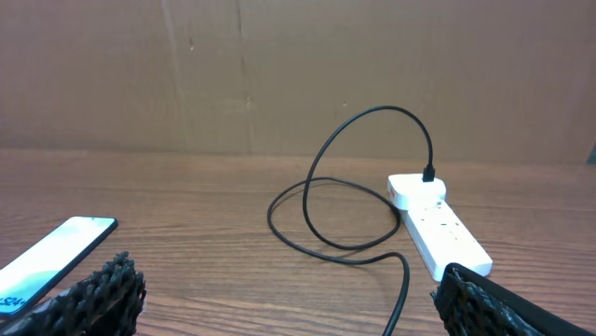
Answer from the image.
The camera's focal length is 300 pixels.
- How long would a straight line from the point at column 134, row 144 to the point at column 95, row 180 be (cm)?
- 14.8 centimetres
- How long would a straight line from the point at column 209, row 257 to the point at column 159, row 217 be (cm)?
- 12.7 centimetres
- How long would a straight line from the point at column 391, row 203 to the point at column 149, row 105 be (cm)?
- 52.4 centimetres
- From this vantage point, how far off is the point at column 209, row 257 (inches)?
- 14.5 inches
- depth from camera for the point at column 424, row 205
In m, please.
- 0.397 metres
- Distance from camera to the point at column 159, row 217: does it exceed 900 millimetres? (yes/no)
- No
